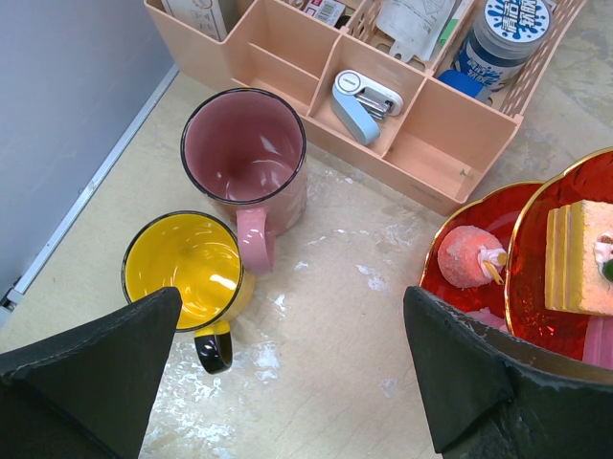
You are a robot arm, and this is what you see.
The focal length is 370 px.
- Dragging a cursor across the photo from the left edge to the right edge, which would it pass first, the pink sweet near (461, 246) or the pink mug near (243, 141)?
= the pink mug
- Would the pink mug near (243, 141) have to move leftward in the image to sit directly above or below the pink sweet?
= no
